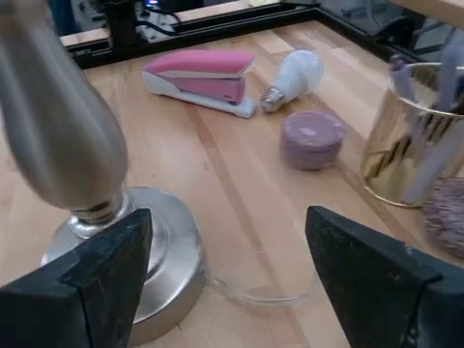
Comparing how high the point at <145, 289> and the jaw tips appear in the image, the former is lower.
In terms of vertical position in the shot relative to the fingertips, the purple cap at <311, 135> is further up.
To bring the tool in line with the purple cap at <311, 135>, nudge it right.
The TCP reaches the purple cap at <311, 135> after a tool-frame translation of 10 cm to the right, 2 cm down and 20 cm forward.
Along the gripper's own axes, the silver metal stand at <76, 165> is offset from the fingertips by 7 cm to the left, 0 cm up and 5 cm forward.
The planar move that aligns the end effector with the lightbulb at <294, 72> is 10 cm to the right and 3 cm up.
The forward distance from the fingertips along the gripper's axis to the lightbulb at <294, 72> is 31 cm.
